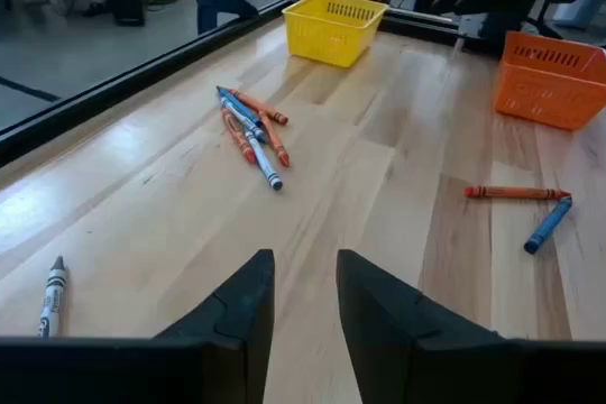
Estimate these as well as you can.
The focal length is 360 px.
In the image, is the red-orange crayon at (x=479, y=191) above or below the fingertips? Above.
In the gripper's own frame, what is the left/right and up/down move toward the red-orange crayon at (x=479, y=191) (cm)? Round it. Right by 16 centimeters / down by 4 centimeters.
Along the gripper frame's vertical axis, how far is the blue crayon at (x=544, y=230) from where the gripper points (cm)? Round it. Down by 5 centimeters.
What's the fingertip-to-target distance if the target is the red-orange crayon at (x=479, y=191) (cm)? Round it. 25 centimeters.
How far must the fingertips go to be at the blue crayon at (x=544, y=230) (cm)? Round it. 24 centimeters.
